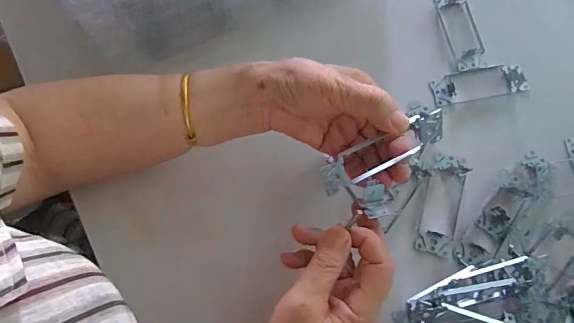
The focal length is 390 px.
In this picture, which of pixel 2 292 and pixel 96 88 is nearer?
pixel 2 292

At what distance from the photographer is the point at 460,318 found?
0.36m

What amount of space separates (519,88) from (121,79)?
0.41 metres

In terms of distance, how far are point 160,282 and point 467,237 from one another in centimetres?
29.9

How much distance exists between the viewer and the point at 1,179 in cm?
28.6

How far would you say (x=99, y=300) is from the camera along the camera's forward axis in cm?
24.8

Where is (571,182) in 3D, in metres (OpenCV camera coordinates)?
(0.288, 0.021, 0.393)

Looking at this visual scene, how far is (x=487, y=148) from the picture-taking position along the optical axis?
411 millimetres

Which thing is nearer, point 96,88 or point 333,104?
point 333,104

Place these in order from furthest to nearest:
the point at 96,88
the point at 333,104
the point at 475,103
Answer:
the point at 475,103 → the point at 96,88 → the point at 333,104

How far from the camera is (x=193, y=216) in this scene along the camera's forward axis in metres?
0.38

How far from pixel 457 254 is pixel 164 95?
31.4 cm

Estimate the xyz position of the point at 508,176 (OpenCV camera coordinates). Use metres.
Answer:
(0.228, 0.015, 0.399)

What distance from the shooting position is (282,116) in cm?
32.8

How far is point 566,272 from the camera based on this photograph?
14.32 inches

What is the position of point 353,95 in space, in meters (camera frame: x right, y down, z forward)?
(0.049, -0.049, 0.290)

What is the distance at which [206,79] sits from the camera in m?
0.33

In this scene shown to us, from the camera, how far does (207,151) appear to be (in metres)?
0.38

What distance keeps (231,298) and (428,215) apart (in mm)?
210

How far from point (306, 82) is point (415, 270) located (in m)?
0.21

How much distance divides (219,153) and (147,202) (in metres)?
0.08

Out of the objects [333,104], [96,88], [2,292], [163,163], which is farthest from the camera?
[163,163]

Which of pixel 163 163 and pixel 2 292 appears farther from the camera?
pixel 163 163
